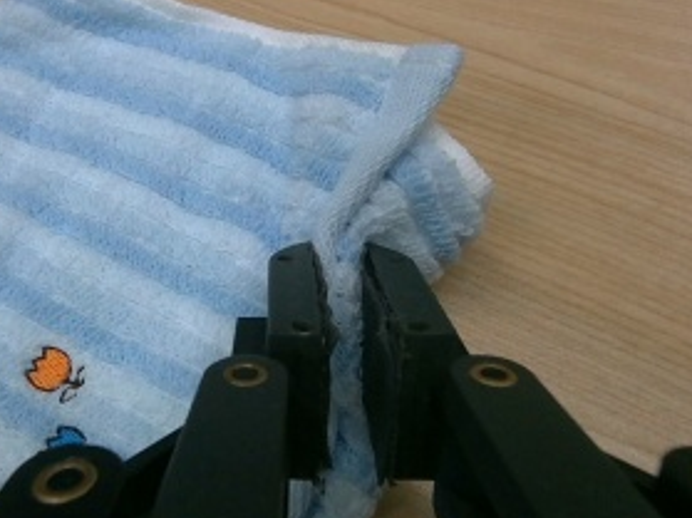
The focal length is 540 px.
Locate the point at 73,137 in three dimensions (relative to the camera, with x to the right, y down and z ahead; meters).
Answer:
(-0.056, -0.025, 0.106)

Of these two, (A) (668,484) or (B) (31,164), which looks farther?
(B) (31,164)

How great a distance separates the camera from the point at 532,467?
5.5 cm

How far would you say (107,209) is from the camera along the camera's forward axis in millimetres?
94

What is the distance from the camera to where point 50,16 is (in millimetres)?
126

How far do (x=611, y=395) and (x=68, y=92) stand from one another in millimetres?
129

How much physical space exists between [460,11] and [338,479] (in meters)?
0.14

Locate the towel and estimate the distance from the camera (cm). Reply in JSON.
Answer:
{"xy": [75, 244], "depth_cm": 9.1}

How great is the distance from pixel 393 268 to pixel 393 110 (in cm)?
3.1

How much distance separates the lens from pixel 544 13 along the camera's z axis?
0.16 metres

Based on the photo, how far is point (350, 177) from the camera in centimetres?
9.3

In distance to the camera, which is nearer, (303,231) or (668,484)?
(668,484)

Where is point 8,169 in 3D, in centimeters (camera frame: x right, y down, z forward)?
(-6.7, -1.8, 10.1)

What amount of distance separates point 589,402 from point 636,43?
10.1 centimetres

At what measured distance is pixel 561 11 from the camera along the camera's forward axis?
15.9cm

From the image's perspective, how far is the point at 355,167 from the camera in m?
0.09

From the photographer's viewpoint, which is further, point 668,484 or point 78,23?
point 78,23

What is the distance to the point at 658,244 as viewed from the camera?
12.3 cm
